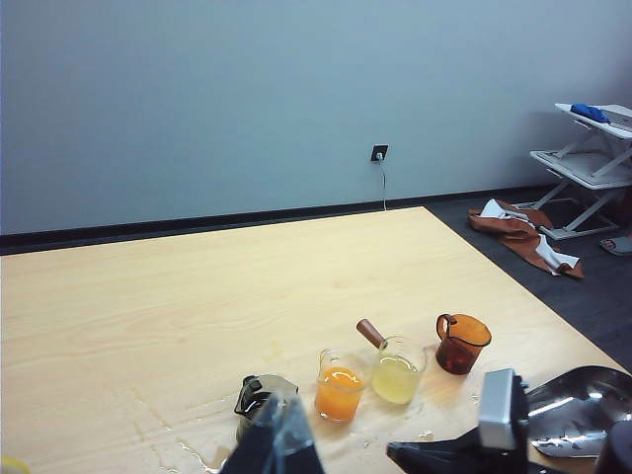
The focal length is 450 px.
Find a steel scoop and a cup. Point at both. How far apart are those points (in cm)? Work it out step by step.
Steel scoop: pixel (576, 407), depth: about 56.6 cm
Cup: pixel (464, 335), depth: about 60.6 cm
Offset across the image: about 15.1 cm
Depth offset = 60.6 - 56.6 = 4.0 cm
Total distance = sqrt(offset across the image^2 + depth offset^2) = sqrt(15.1^2 + 4.0^2) = 15.6 cm
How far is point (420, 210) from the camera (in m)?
1.003
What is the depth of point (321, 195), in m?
2.382
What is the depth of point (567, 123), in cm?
289.5
